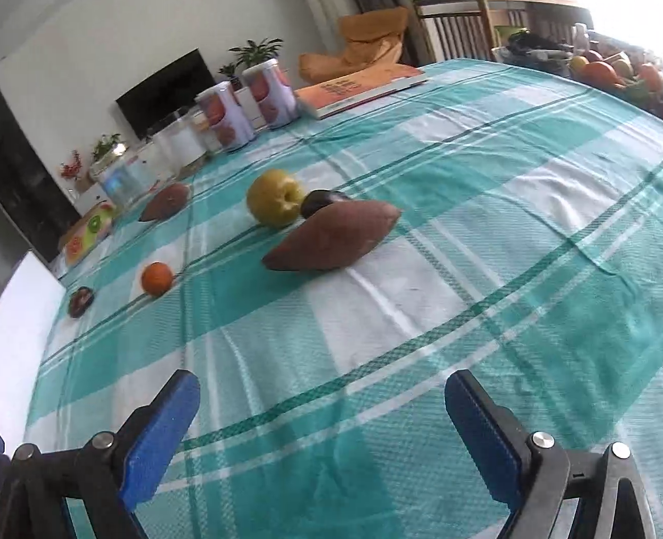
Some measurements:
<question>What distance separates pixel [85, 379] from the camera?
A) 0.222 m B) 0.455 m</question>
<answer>A) 0.222 m</answer>
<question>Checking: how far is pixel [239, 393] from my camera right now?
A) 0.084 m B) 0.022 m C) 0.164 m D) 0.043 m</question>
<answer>C) 0.164 m</answer>
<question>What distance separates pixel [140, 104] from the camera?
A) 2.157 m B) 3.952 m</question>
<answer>A) 2.157 m</answer>
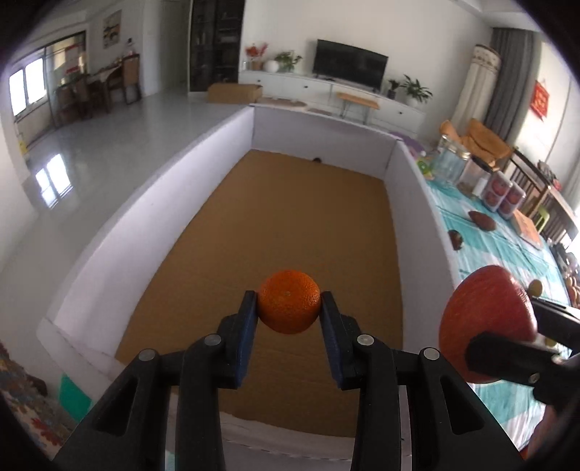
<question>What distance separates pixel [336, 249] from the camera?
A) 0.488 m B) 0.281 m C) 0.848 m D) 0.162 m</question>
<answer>B) 0.281 m</answer>
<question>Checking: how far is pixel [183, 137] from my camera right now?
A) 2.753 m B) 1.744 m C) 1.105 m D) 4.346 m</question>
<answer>B) 1.744 m</answer>
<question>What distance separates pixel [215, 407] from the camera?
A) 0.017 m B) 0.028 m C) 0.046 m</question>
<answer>C) 0.046 m</answer>
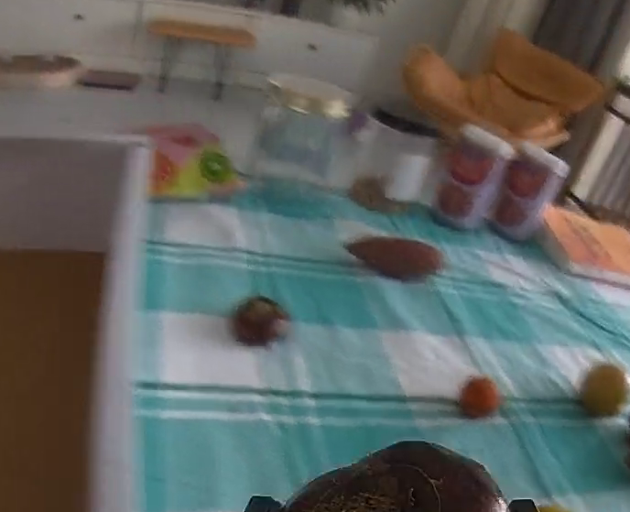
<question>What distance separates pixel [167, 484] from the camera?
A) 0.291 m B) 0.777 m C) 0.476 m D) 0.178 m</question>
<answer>A) 0.291 m</answer>
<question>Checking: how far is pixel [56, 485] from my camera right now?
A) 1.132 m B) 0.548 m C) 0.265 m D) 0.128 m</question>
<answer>C) 0.265 m</answer>
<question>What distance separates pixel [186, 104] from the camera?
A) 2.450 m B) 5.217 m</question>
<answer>A) 2.450 m</answer>
